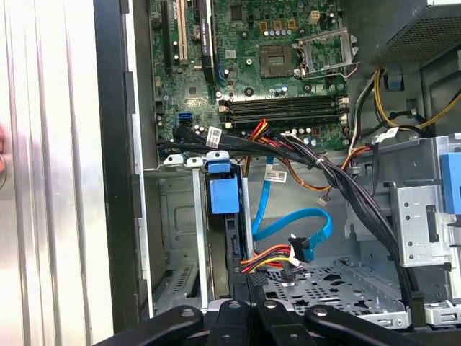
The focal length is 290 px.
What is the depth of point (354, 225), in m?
0.318
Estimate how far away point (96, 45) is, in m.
0.203
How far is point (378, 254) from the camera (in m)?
0.321
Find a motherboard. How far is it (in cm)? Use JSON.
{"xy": [238, 63], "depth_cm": 36.6}
